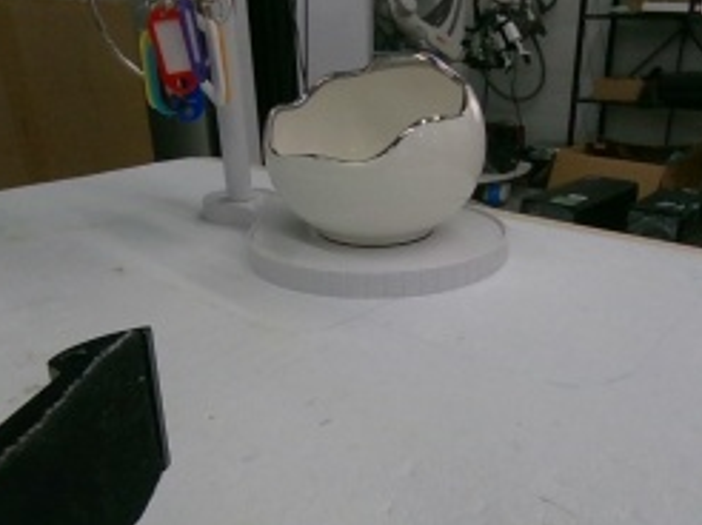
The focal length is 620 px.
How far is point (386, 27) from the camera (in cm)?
219.2
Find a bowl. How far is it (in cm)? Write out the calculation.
Pixel: (400, 172)
Opposite edges: (277, 189), (480, 122)
Apparent span = √((480 - 277)² + (189 - 122)²) = 214 px
True span ≈ 12.1 cm
Depth = focal length · true span / apparent span = 620 · 12.1 / 214 = 35.1 cm
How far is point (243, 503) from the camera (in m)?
0.188
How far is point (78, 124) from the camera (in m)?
1.110
